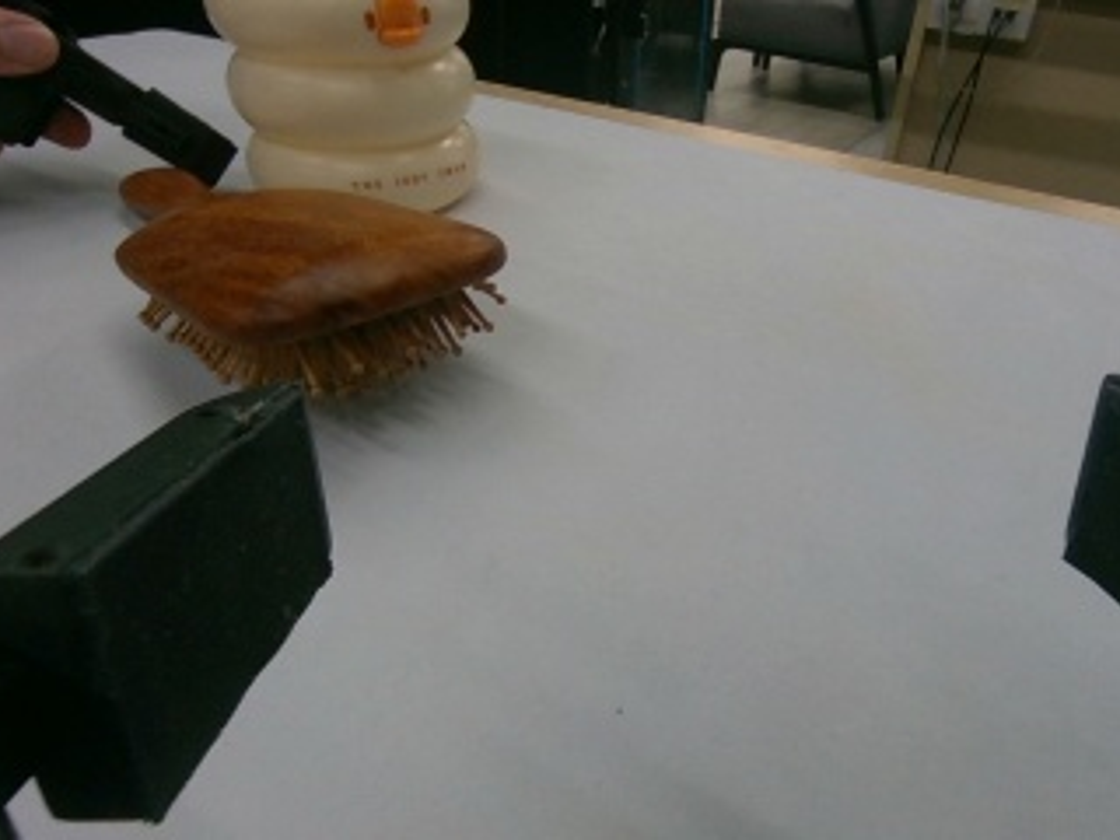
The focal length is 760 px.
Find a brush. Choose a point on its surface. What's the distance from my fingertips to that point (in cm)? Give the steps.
Where the fingertips would meet: at (703, 463), depth ≈ 11.2 cm
Brush: at (306, 285), depth ≈ 18.4 cm
Ahead = object depth − fingertip depth = 18.4 − 11.2 = 7.2 cm
Right of the fingertips ≈ -9.1 cm
Down from the fingertips ≈ -3.9 cm
Total distance = √(ahead² + right² + down²) = √(7.2² + (-9.1)² + (-3.9)²) = 12.2 cm
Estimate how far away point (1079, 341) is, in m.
0.274
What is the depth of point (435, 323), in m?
0.223
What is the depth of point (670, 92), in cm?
218.9
